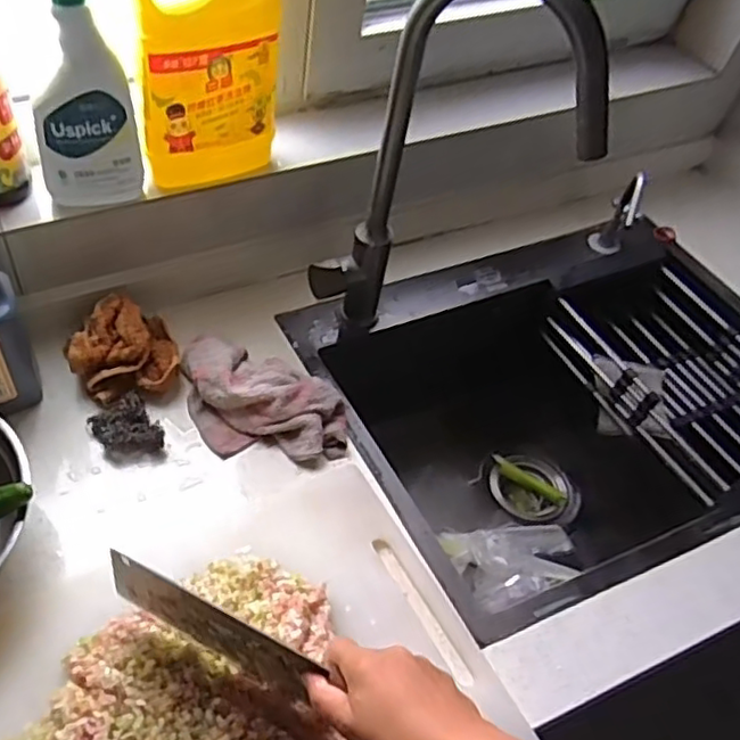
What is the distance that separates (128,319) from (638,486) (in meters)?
0.940

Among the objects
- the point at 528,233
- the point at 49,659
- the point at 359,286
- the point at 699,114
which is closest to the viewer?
the point at 49,659

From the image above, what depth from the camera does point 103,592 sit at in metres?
0.624

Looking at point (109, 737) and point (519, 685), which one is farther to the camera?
point (519, 685)

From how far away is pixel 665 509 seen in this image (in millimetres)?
1267

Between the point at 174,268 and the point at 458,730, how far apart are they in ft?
2.385

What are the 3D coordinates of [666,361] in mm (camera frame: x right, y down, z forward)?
(442, -7, 1156)

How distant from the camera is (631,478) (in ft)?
4.276

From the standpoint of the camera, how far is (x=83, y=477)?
0.706 metres

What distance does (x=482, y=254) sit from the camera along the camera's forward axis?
1111mm

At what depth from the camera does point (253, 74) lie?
0.767 m

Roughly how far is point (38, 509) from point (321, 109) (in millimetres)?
652

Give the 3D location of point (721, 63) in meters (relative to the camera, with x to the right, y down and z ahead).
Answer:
(0.541, -0.476, 1.257)

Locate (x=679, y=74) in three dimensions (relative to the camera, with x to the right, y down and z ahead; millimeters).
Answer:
(498, -481, 1306)

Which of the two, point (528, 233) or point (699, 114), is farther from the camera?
point (699, 114)

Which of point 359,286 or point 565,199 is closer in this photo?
point 359,286

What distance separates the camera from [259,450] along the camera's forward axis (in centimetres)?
76.4

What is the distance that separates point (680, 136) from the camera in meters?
1.361

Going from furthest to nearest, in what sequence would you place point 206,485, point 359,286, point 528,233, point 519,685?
1. point 528,233
2. point 359,286
3. point 206,485
4. point 519,685

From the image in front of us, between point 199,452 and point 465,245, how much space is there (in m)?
0.565

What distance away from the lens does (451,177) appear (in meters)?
1.088

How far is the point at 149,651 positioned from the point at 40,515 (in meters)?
0.208

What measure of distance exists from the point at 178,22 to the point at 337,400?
1.351 feet
